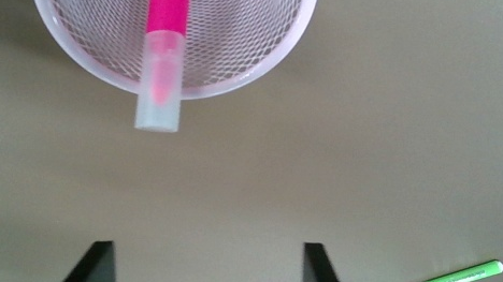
[request] What left-right and up-down translation of the end effector aligns it with the pink marker @ (x=169, y=5), leaving depth alone?
A. left 1 centimetre, down 10 centimetres
B. left 1 centimetre, up 10 centimetres
[reply] B
[request] Need depth of the pink marker @ (x=169, y=5) from the camera.
A. 61 centimetres
B. 24 centimetres
C. 15 centimetres
D. 38 centimetres
[reply] C
